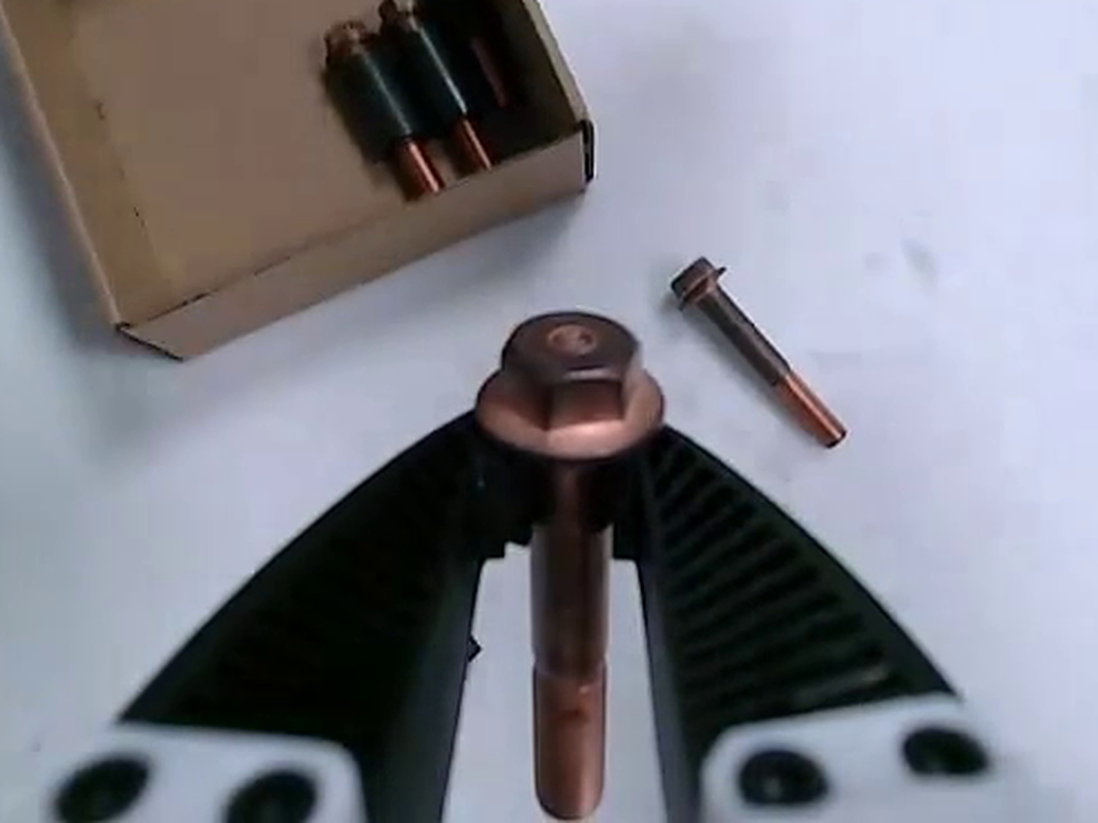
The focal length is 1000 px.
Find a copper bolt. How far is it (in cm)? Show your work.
Position in the image: (697, 288)
Endpoints: (686, 269), (845, 432)
Size in the image = √((845 - 686)² + (432 - 269)²) = 228 px
True size ≈ 7.4 cm
Distance = focal length · true size / size in the image = 1000 · 7.4 / 228 = 32.5 cm
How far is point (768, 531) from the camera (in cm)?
10.7
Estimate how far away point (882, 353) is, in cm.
34.1
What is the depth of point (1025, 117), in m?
0.363
